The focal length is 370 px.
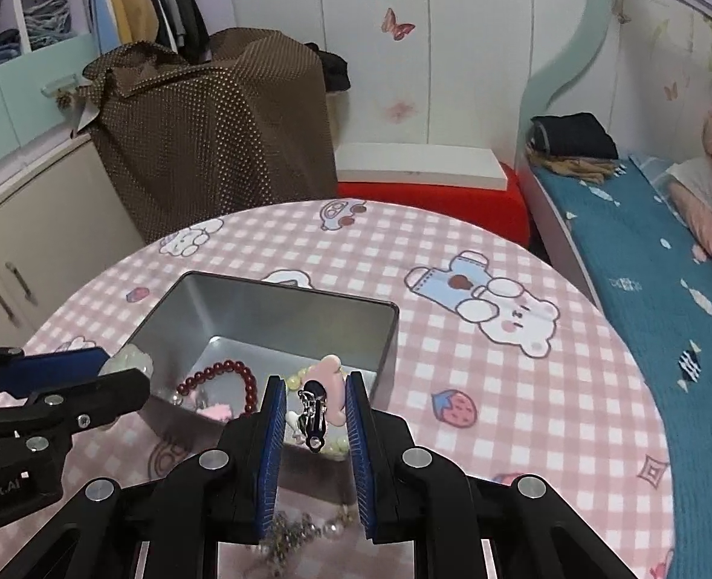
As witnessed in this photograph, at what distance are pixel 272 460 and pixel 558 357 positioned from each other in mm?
243

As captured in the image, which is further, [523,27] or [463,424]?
[523,27]

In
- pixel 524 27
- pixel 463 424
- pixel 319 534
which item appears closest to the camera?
pixel 319 534

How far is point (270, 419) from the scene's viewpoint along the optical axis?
0.094m

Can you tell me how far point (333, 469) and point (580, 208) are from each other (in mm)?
1136

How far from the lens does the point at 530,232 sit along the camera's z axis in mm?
1304

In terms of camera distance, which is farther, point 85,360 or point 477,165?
point 477,165

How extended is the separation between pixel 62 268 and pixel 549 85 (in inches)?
68.02

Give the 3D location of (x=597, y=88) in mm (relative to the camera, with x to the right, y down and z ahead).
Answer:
(1008, -809, 1120)

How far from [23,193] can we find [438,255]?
0.860 m

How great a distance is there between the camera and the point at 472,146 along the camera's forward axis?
4.730ft

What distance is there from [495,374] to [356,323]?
0.108 m

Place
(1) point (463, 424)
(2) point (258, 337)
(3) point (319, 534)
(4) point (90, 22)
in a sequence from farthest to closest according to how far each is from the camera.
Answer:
(4) point (90, 22), (2) point (258, 337), (1) point (463, 424), (3) point (319, 534)

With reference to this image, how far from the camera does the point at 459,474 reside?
7.4 centimetres

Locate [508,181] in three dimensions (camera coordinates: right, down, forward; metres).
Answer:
(0.591, -0.409, 1.308)

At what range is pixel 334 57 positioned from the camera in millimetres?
1143

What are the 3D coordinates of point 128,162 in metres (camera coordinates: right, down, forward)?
(-0.606, -0.354, 0.836)

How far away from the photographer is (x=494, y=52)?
115.8cm

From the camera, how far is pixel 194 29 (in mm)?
1035

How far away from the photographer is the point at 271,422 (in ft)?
0.306

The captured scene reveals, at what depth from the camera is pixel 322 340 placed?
242 mm

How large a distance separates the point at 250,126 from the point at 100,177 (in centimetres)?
47.7
